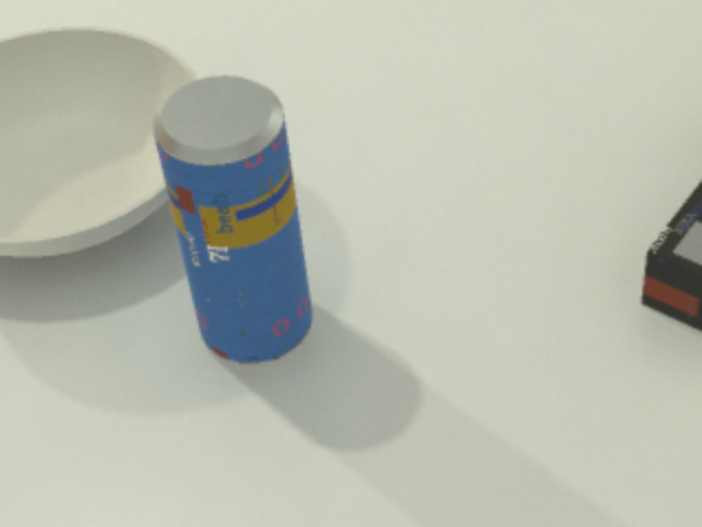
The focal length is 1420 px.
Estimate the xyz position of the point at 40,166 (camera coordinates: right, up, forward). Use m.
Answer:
(-0.162, 0.051, 0.757)

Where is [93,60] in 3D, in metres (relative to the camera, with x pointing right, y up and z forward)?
(-0.138, 0.110, 0.777)

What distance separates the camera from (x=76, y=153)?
2.500 ft

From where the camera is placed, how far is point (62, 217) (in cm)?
73.0

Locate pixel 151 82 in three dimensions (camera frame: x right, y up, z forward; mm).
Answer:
(-106, 97, 765)

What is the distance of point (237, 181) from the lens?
1.875ft

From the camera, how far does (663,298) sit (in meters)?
0.653

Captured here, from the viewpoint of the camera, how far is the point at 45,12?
2.807ft

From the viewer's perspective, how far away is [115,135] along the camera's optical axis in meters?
0.768

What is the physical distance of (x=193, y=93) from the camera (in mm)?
586

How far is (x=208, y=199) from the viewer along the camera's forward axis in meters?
0.578

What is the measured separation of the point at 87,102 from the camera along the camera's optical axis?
778mm
